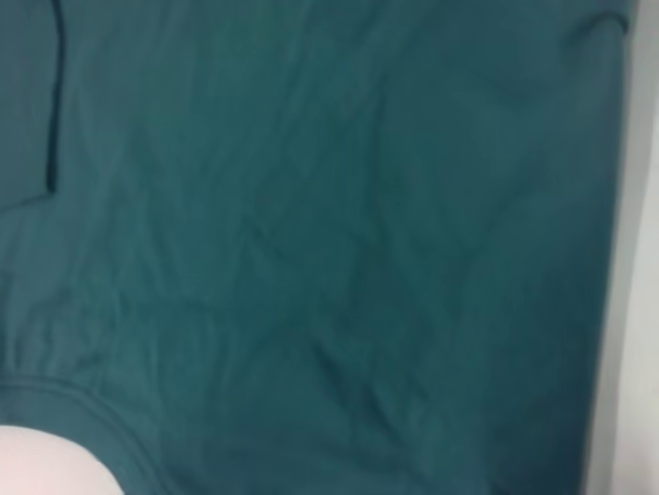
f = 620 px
> Who is nearer to the camera, the blue shirt at (330,227) or the collar hem at (62,398)?
The blue shirt
> Would you say pixel (116,472) or pixel (444,221) is farther from the camera?
Pixel (116,472)
> How much distance separates the camera from pixel (4,264)?
About 38.5 centimetres
> State how much farther from the camera pixel (220,255) is than pixel (505,299).
About 7.0 centimetres
> What distance separates pixel (269,120) from the camera?
About 30.0 centimetres
> Give me the depth of pixel (566,150).
About 22.4 centimetres
> how far away is the collar hem at (62,398) from the blue shirt at (330,227)
About 18.7 centimetres
